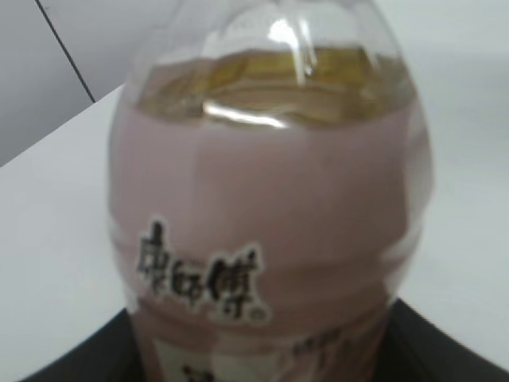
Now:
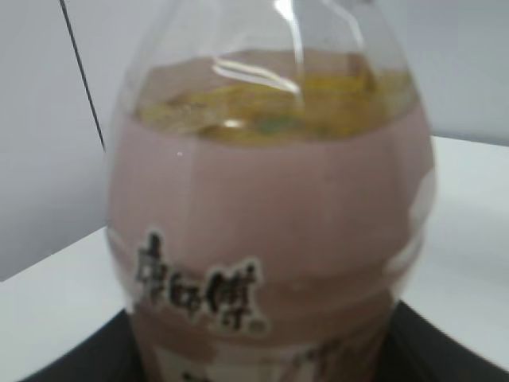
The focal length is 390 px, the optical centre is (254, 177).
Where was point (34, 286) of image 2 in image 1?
[2, 189]
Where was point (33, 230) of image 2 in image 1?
out of view
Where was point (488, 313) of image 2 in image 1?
[471, 150]
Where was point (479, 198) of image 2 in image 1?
[465, 37]
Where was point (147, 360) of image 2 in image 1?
on the gripper
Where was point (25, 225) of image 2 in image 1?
out of view
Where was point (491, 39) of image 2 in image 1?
out of view
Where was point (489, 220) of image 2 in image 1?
[475, 58]
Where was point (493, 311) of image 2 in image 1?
[477, 147]
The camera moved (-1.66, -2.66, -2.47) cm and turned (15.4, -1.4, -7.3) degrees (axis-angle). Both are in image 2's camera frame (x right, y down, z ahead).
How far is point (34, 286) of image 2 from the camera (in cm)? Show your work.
Same point in image 1: (2, 189)
Lens distortion: small
Without the rotation = (2, 189) rotated by (-15.4, 1.4, 7.3) degrees = (1, 263)
Parallax in x = 1 - 34 = -33 px
Pixels from centre = 1 - 254 = -253 px
Depth = (focal length * move right - pixels from centre * move ahead) / parallax = (390 * (-1.66) - (-253) * (-2.47)) / (-33) = (-647.4 - 624.91) / (-33) = -1272.31 / (-33) = 38.6 cm
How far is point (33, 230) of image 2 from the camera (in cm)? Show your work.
Same point in image 1: out of view, so can't triangulate
Estimated depth: about 47.7 cm
